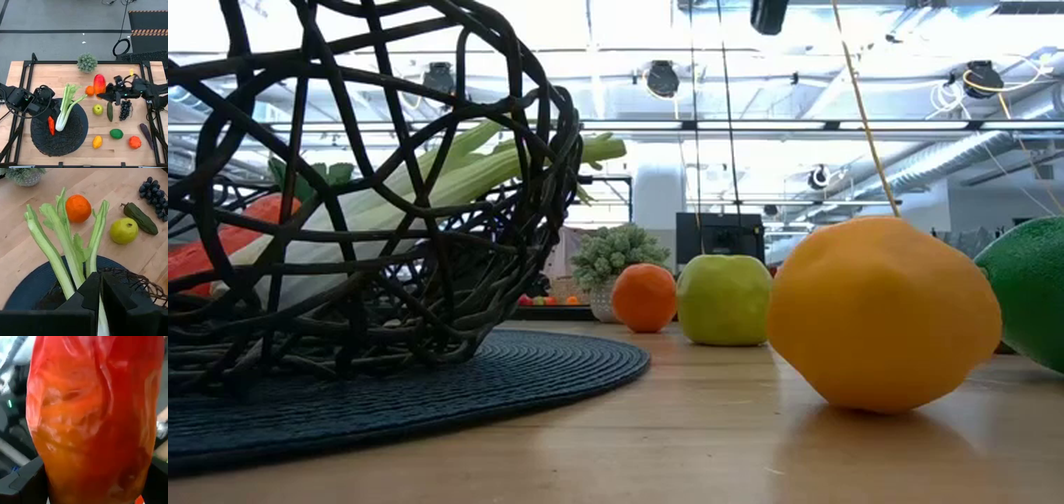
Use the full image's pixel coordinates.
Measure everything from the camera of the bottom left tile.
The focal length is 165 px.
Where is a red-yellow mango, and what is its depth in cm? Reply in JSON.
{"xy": [93, 422], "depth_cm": 6.5}
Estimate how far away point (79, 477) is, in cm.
7.2
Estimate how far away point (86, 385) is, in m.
0.06
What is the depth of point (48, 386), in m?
0.07
